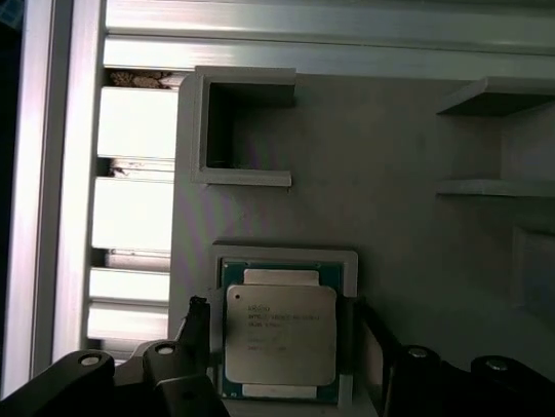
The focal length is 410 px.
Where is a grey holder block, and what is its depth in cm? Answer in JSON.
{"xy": [543, 142], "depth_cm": 14.1}
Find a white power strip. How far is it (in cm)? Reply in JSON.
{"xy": [7, 11], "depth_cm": 102.7}
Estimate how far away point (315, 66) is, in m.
0.176
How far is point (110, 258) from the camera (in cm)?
18.2
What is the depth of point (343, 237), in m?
0.168
